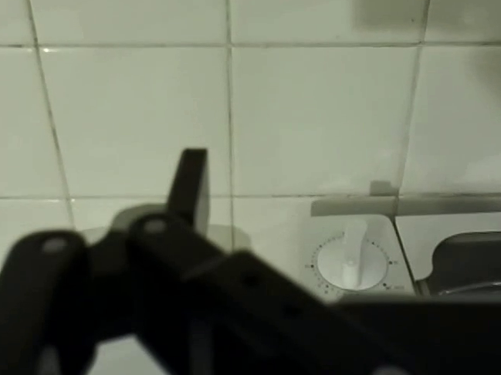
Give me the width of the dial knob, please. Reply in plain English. To fit around the dial knob, the fingers should spread 38mm.
